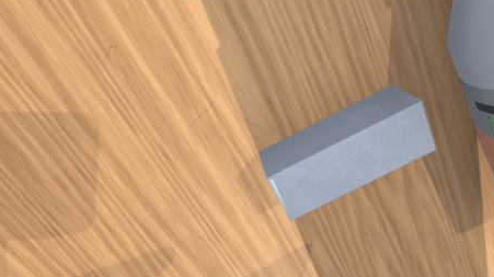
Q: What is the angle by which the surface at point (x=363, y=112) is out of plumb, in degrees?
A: 0 deg.
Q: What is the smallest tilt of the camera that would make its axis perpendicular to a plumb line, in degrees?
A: 67 deg.
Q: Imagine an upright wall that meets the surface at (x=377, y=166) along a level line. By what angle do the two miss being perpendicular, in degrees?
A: 0 deg.
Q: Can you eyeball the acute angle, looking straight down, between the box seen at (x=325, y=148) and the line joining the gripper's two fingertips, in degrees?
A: 26 deg.
